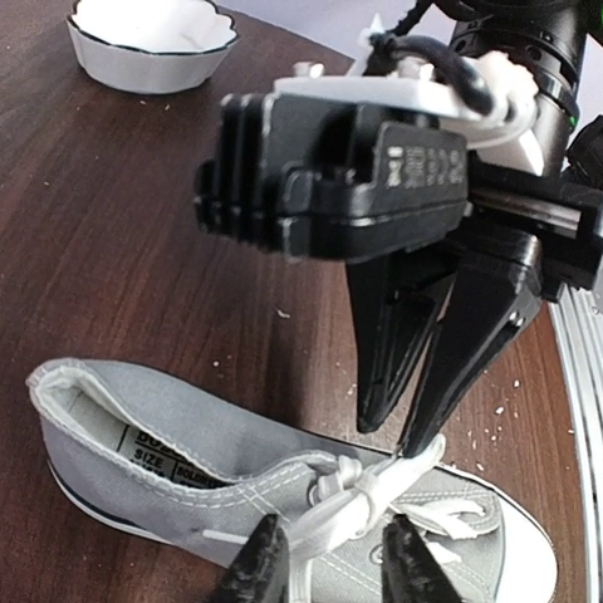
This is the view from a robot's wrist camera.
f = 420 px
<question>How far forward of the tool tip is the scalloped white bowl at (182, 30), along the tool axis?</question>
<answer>32.5 cm</answer>
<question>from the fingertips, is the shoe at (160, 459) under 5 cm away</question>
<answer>No</answer>
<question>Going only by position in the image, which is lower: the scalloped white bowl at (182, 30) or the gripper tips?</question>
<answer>The gripper tips</answer>
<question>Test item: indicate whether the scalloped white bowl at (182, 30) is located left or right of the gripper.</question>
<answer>Left</answer>
